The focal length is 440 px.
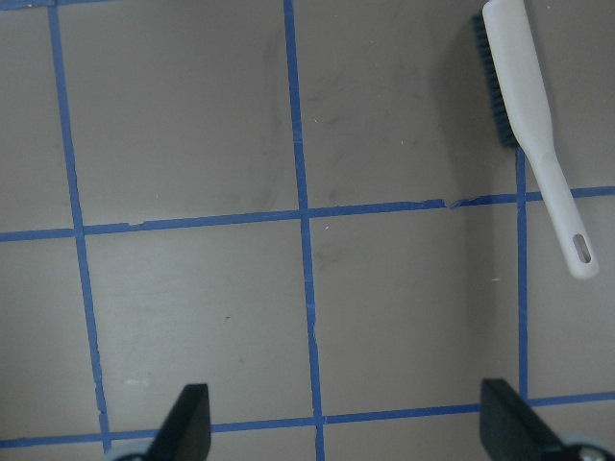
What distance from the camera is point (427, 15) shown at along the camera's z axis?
0.463 metres

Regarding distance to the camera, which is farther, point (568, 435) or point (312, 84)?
point (568, 435)

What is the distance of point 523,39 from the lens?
0.426 metres

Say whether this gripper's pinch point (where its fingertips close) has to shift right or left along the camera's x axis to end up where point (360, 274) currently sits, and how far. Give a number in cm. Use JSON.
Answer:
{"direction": "right", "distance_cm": 4.2}

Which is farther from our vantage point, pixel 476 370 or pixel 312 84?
pixel 476 370

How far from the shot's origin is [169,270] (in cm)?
49.1

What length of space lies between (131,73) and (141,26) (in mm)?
49

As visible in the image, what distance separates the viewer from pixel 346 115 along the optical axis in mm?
474

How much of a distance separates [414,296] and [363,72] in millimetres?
251

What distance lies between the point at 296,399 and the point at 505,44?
1.422ft

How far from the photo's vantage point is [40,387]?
504 mm

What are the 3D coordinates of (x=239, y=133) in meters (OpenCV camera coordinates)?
(-0.078, -0.101, 0.474)

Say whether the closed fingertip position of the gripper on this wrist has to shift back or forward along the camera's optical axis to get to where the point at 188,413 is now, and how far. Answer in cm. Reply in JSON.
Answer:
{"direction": "back", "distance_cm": 3.6}

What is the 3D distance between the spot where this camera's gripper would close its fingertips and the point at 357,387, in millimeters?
374

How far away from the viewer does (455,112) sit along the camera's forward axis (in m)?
0.476

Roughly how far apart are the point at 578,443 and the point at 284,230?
0.430m

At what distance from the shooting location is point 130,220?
0.483 m

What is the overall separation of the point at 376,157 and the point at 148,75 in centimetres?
25.6

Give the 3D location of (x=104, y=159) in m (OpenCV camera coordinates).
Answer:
(-0.224, -0.072, 0.475)

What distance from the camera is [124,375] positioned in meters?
0.504

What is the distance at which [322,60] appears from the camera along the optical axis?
1.531 feet

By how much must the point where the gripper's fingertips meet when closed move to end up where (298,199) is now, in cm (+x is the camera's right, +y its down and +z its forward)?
(-2.7, -9.1, 32.4)

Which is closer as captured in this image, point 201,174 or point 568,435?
point 201,174

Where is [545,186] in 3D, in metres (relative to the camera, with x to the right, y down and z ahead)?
(0.222, -0.039, 0.425)

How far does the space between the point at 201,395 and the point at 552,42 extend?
0.504 meters
